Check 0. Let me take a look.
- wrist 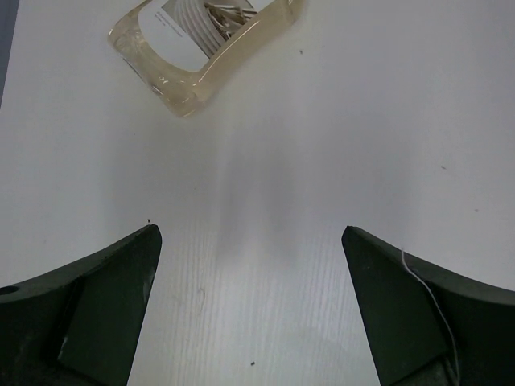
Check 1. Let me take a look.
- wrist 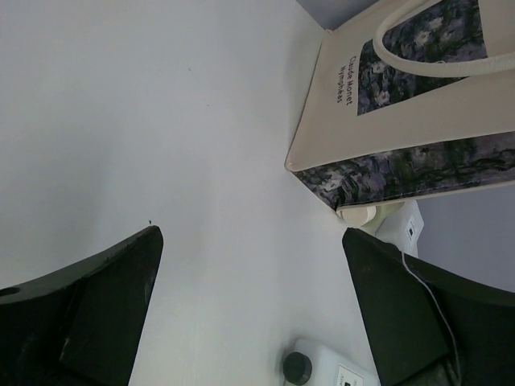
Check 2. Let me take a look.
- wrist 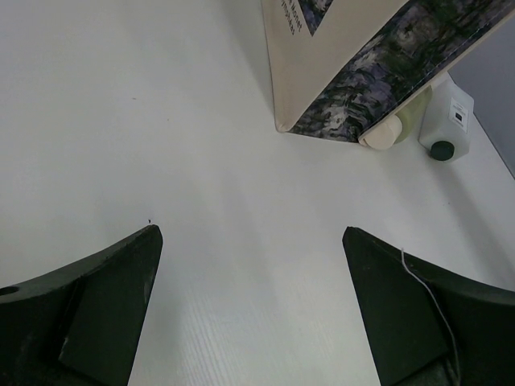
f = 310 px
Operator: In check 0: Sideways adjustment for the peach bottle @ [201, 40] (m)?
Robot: 0.042 meters to the left.
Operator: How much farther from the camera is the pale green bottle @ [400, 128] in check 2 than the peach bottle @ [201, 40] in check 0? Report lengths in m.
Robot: 0.230 meters.
